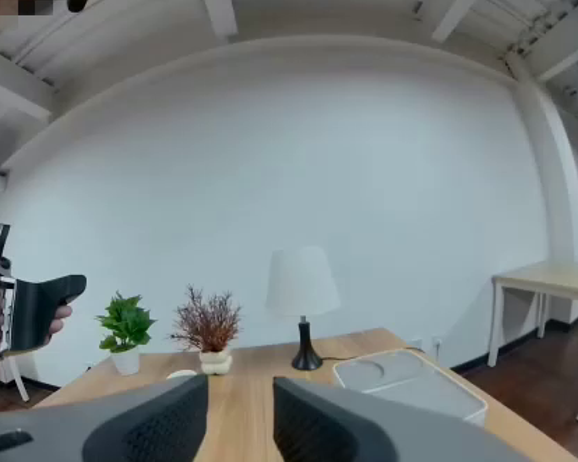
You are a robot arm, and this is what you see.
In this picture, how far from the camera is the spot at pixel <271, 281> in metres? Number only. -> 0.57
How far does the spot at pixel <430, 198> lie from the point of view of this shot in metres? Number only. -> 1.34
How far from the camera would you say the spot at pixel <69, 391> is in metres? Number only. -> 0.32
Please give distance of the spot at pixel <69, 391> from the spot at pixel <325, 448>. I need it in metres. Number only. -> 0.88
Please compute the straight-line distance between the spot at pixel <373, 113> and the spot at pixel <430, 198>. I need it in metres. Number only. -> 0.66
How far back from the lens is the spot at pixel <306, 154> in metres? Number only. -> 1.32
